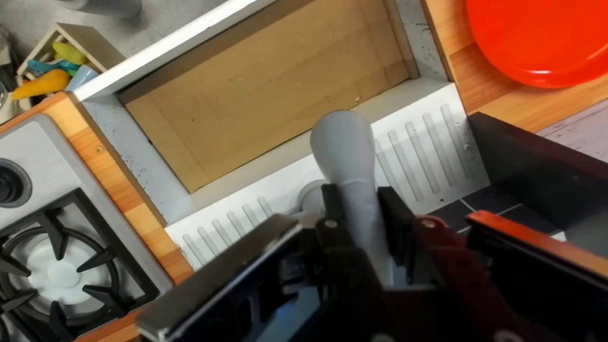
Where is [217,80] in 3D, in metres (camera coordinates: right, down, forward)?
(-0.101, -0.106, 0.409)

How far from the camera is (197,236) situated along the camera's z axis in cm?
37.3

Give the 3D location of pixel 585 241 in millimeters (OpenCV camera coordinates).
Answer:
(188, 47, 233)

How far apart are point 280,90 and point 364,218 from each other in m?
0.295

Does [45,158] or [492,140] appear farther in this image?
[45,158]

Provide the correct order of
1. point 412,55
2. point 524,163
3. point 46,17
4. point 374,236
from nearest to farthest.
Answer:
point 374,236 < point 524,163 < point 412,55 < point 46,17

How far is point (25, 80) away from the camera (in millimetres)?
724

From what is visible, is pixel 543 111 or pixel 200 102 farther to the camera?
pixel 200 102

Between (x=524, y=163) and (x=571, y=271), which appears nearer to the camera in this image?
(x=571, y=271)

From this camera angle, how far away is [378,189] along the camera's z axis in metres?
0.163

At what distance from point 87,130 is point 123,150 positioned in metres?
0.042

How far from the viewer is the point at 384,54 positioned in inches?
15.65

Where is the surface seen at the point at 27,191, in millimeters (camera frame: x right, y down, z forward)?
(-269, 20, 340)

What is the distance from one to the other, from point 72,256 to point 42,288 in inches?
2.31

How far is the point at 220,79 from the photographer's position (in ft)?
1.339

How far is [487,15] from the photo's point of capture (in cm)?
28.0

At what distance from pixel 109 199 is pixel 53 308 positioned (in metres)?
0.143

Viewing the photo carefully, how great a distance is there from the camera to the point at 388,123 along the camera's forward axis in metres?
0.325

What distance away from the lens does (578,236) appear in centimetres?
23.9

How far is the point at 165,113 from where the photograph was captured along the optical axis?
0.420 meters

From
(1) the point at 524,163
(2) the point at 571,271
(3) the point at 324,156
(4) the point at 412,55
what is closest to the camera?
(2) the point at 571,271

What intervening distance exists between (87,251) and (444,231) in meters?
0.369

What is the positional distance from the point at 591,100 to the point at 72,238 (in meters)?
0.515
